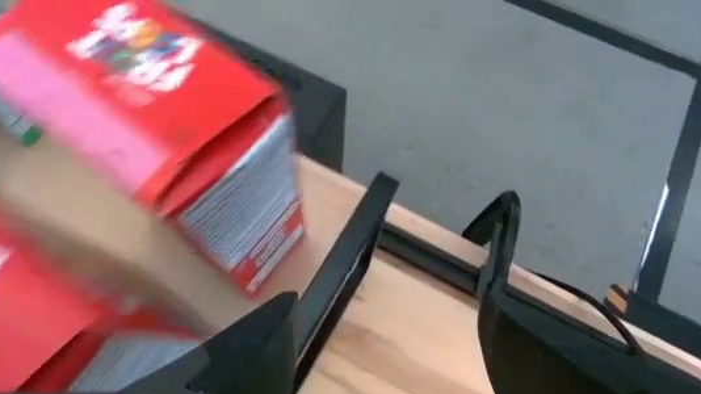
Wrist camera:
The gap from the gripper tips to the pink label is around 8.8 cm.
